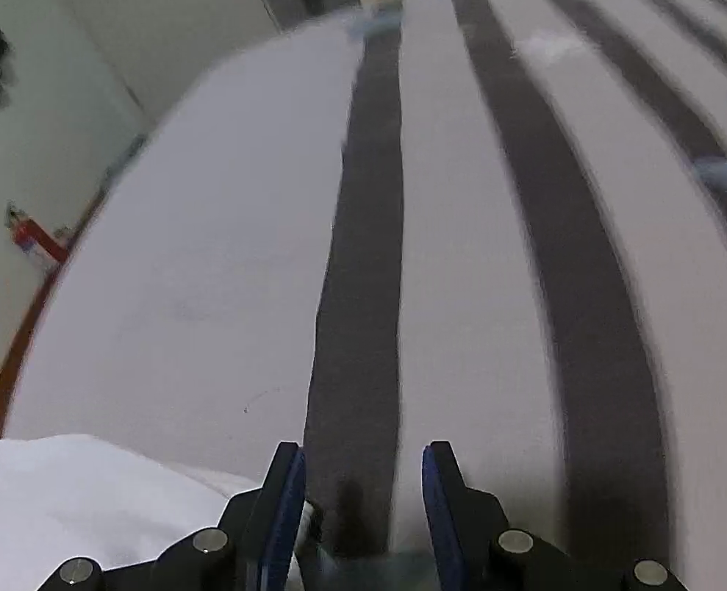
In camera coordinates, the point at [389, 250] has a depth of 225 mm.
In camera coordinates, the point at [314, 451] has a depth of 172 mm.
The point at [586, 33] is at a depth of 310 mm.
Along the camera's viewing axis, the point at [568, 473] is 131 mm out.
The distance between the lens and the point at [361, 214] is 252 mm.
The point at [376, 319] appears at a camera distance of 201 mm.
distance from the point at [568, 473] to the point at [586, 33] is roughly 358 mm
